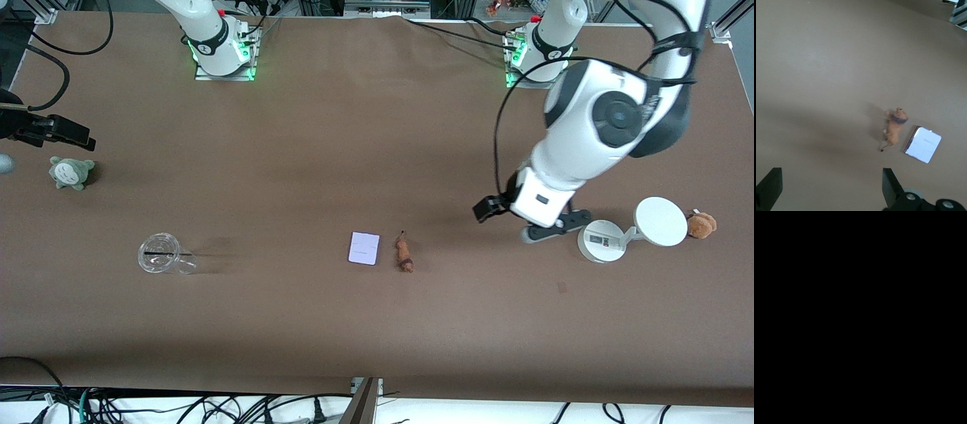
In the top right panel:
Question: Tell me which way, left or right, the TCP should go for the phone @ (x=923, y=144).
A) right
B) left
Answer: A)

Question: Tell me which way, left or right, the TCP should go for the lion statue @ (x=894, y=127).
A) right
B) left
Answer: A)

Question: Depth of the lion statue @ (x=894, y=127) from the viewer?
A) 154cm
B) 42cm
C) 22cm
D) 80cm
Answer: B)

